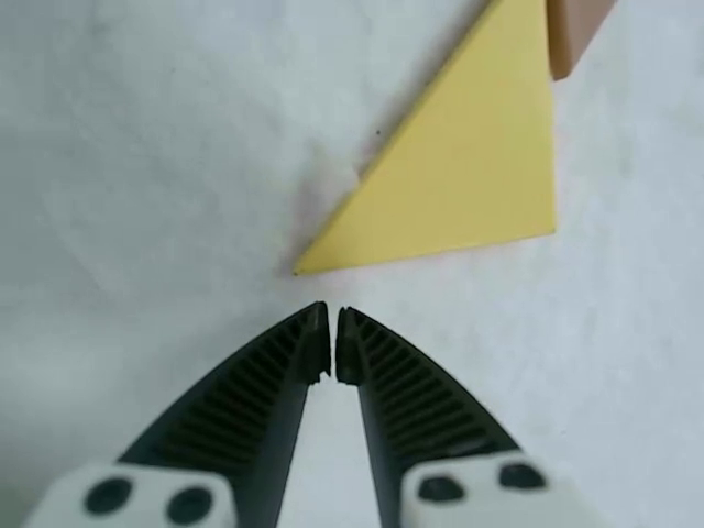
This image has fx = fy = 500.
Range to the surface at <250, 320>? Measure in inches. Roughly is fine.
Approx. 6 inches.
Could you work out the distance between the yellow triangle at <462, 175> and the surface at <177, 174>? Measure in inches. Roughly is fine.
Approx. 3 inches.
How far away from the viewer does the yellow triangle at <462, 175> sit? Measure in inches. Roughly is fine.
Approx. 6 inches.
How far into the scene is the surface at <141, 462>, counting from the camera? Measure in inches. Roughly is fine.
Approx. 3 inches.
From where this photo was taken, how far away is the tan block at <572, 28>? Measure in inches. Roughly is fine.
Approx. 5 inches.
what is distance of the surface at <177, 174> to the camera
Measure in inches. Roughly is fine.
Approx. 5 inches.
Find the depth of the surface at <329, 53>. Measure in inches. Roughly is fine.
Approx. 5 inches.
From the camera, how far is the surface at <327, 402>? Measure in inches. Roughly is fine.
Approx. 6 inches.
